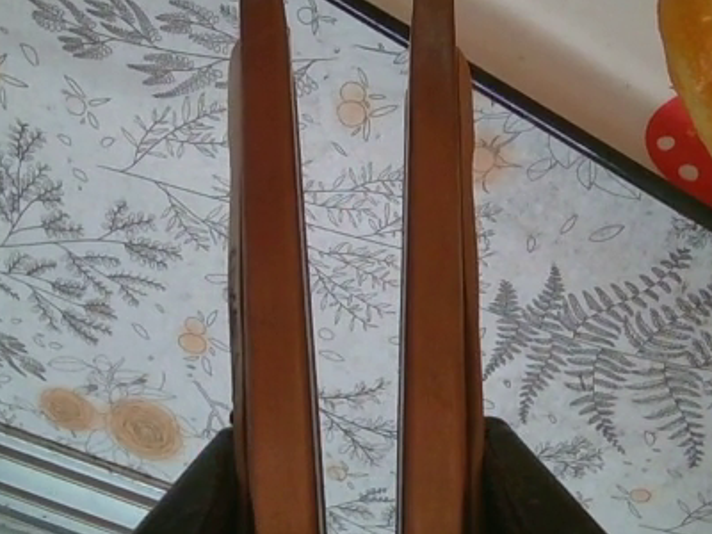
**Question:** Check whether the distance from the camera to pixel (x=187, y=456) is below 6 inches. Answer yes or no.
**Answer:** No.

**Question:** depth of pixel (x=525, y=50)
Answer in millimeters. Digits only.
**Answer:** 216

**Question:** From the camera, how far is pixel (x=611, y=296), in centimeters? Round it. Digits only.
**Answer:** 26

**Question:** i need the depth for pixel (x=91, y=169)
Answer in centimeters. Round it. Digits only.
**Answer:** 27

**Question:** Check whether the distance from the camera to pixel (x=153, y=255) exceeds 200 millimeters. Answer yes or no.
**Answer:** Yes.

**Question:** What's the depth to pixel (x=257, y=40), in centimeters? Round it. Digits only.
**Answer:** 9

